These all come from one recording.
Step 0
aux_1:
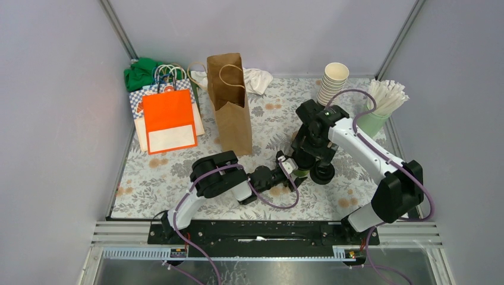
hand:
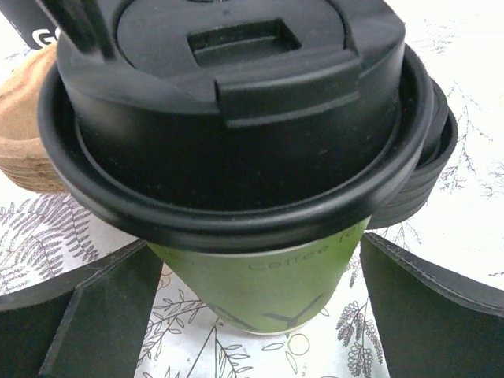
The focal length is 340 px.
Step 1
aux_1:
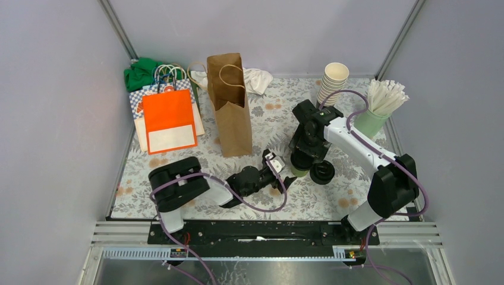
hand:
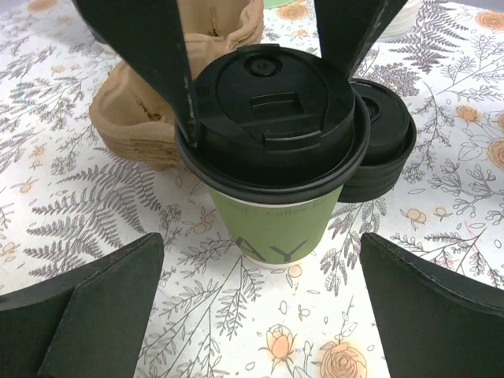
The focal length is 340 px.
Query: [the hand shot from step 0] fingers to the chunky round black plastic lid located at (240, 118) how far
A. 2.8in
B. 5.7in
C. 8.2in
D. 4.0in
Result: D. 4.0in
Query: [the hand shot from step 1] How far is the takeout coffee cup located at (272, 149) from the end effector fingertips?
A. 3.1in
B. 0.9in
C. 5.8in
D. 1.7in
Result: D. 1.7in
